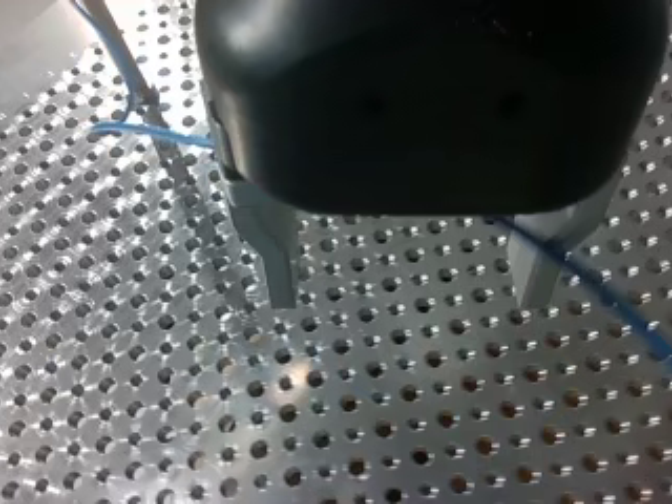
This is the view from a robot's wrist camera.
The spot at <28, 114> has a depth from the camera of 40 cm.
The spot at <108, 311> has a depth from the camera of 33 cm.
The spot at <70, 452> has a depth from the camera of 30 cm.
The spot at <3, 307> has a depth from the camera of 34 cm.
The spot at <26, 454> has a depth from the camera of 30 cm.
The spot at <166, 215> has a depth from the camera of 35 cm.
